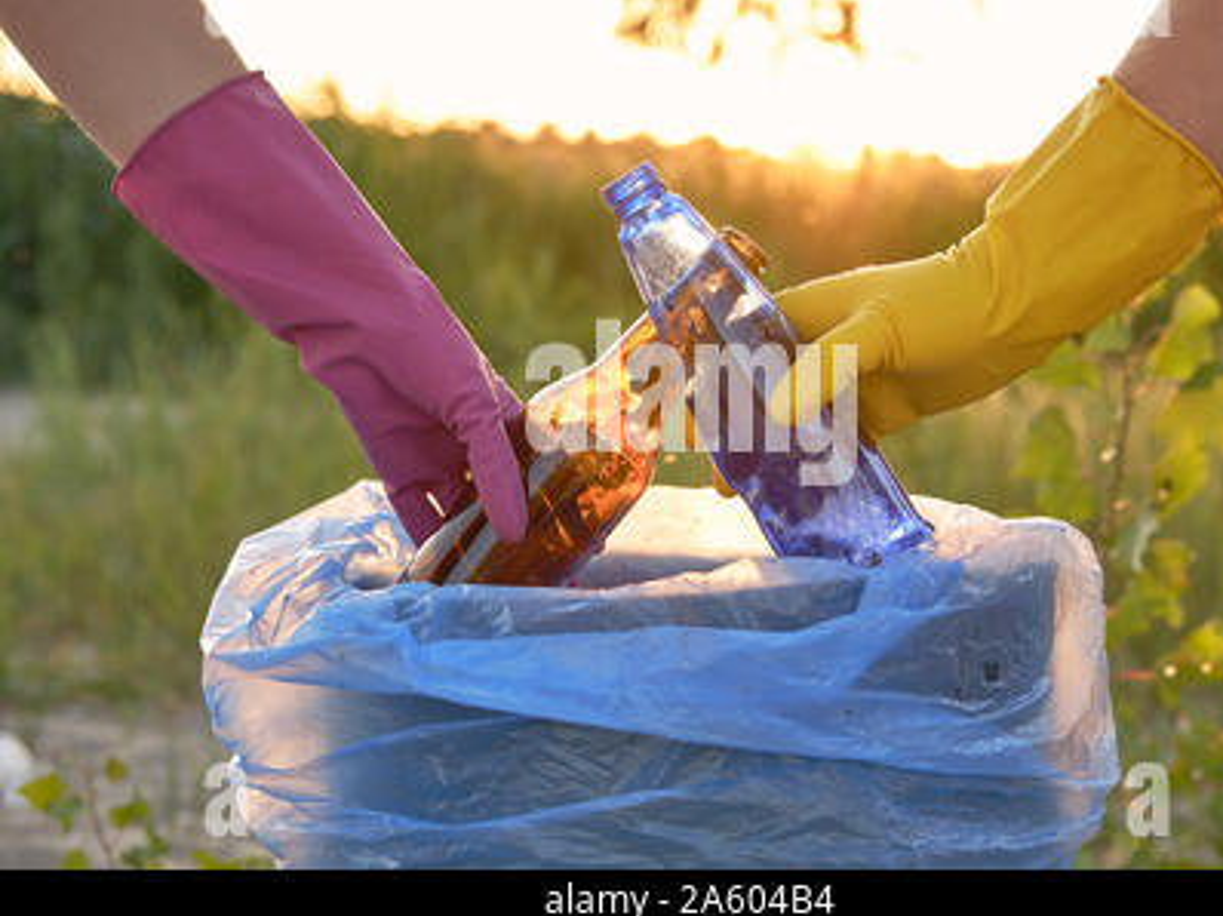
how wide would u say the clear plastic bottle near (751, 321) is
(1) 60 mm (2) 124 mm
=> (1)
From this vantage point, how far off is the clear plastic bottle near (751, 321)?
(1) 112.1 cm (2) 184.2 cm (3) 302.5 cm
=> (1)
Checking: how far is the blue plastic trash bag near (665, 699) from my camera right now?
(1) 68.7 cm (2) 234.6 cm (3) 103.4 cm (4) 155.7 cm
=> (3)
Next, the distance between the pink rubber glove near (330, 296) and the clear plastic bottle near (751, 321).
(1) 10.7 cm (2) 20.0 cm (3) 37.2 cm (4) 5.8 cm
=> (2)
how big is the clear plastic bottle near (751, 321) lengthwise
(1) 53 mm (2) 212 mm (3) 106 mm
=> (2)
